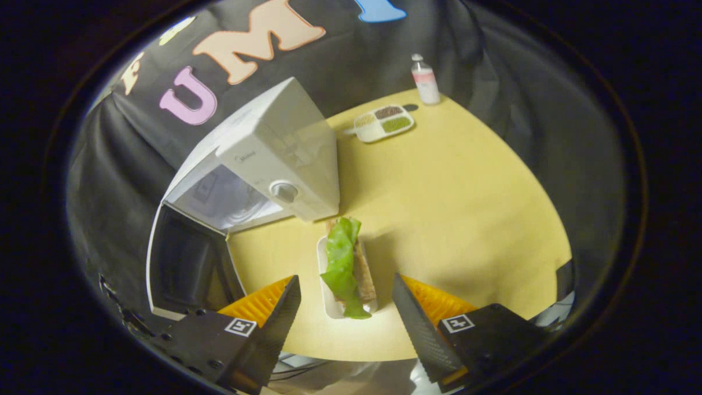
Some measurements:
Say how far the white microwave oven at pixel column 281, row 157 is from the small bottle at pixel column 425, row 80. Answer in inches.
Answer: Approximately 17.8 inches
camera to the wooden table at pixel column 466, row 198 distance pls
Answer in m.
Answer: Approximately 0.273 metres
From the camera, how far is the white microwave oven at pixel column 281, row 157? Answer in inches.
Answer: Approximately 9.0 inches
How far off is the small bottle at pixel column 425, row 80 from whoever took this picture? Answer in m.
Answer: Approximately 0.378 metres
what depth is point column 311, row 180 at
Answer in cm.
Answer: Approximately 29.1 centimetres
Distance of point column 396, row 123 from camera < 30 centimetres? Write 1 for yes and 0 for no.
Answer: 0
